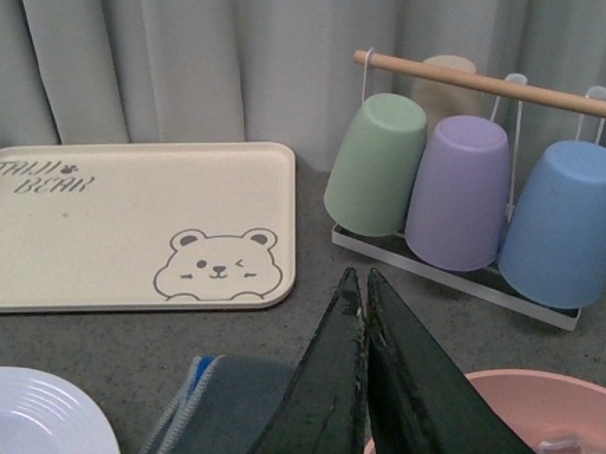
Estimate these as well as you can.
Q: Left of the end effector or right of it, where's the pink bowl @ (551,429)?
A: Right
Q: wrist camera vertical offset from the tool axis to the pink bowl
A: 21.0 cm down
